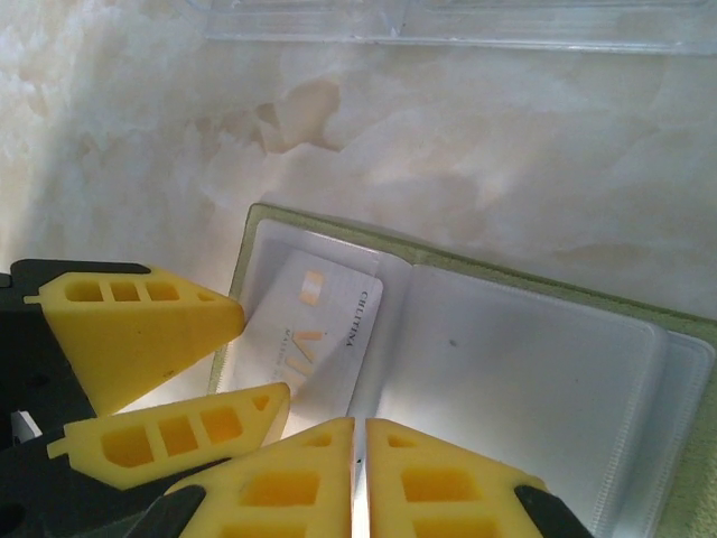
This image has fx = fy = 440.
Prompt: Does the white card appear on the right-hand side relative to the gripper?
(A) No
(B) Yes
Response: (A)

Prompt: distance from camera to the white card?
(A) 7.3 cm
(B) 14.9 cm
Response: (B)

